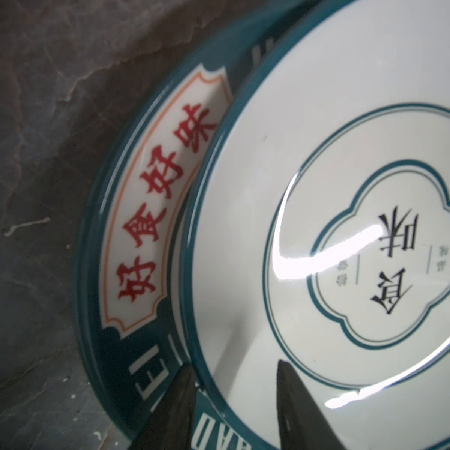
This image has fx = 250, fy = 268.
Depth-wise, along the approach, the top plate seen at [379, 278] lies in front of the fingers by 3.5 cm.
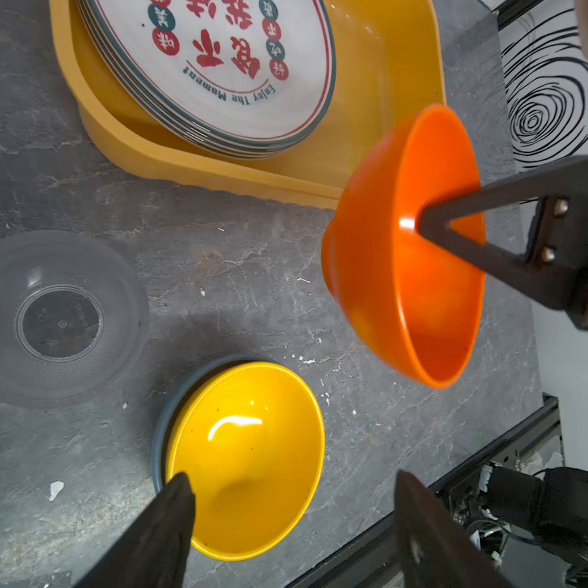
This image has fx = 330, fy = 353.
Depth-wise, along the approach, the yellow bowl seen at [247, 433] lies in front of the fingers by 12.7 cm.
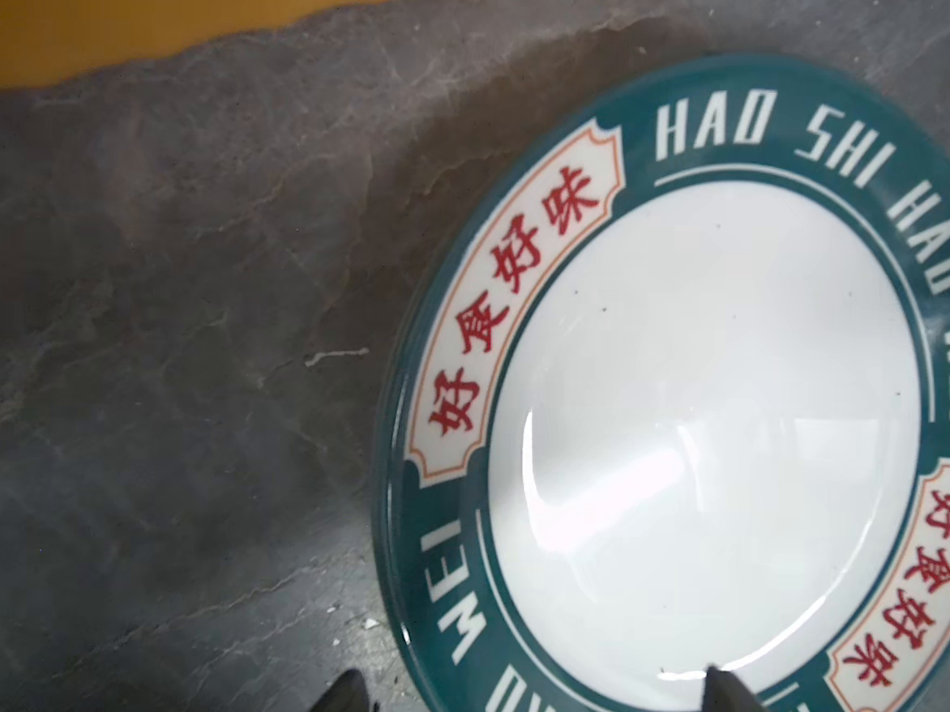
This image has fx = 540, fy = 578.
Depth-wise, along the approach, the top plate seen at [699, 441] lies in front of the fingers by 7.4 cm.
